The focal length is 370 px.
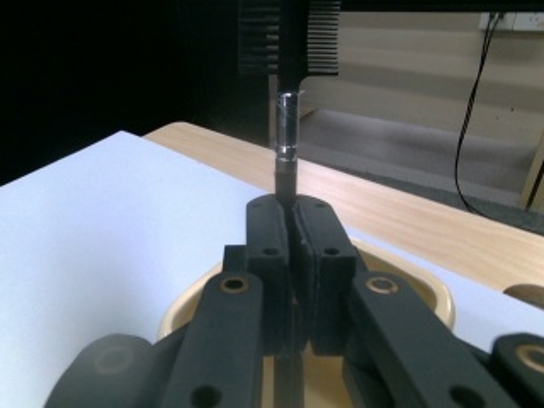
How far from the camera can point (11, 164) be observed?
0.910 metres

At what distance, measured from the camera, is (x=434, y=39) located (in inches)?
47.17

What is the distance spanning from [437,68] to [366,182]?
101.9 cm

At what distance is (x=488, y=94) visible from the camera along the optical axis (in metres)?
1.193

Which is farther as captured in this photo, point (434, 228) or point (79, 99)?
point (79, 99)

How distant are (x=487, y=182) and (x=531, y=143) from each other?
0.255m

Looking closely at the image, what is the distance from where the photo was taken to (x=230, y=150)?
1.685 ft

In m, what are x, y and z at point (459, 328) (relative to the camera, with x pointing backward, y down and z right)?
(-0.240, 0.079, 0.119)

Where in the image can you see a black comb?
(288, 29)

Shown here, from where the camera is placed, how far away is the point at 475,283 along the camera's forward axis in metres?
0.267

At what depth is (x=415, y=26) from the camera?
1.214m

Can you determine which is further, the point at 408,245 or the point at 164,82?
the point at 164,82

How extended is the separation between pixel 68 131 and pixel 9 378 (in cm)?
95.3

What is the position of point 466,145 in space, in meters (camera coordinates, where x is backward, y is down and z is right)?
(-1.641, -0.255, 0.842)

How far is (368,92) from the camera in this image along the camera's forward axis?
1.442 meters

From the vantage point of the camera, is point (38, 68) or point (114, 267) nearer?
point (114, 267)

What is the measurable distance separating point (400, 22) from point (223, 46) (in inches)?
23.28

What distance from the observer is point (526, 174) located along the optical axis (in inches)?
56.57
